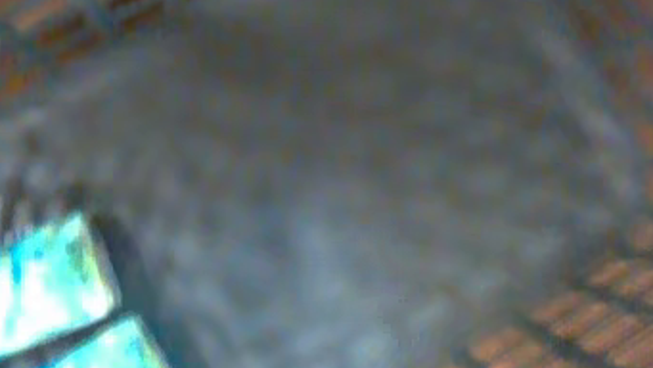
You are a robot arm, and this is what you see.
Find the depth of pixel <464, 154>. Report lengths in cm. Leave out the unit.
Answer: 35
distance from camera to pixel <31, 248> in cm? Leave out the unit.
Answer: 31
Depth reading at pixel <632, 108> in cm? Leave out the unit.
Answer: 34
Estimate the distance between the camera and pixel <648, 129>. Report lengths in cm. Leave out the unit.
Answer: 34
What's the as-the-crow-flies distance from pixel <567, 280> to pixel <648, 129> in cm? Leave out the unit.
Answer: 9
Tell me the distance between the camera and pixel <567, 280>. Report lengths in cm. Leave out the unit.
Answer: 34
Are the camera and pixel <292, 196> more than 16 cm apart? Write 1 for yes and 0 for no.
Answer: 1
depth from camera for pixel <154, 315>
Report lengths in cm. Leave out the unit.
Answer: 33
